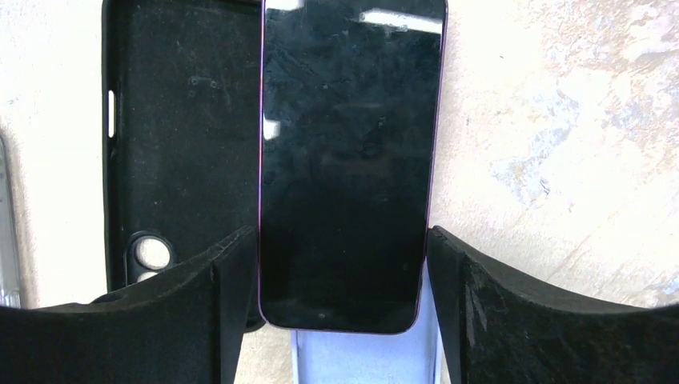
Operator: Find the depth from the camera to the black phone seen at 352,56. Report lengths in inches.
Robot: 5.1 inches.
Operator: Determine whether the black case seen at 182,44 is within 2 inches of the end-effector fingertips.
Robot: No.
